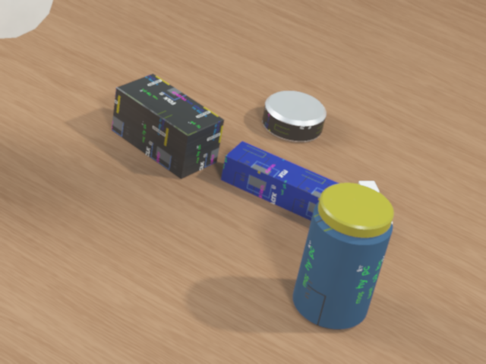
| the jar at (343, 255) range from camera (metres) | 1.13 |
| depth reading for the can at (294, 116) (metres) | 1.47 |
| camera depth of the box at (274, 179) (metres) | 1.34 |
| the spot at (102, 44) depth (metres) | 1.62 |
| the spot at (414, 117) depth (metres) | 1.59 |
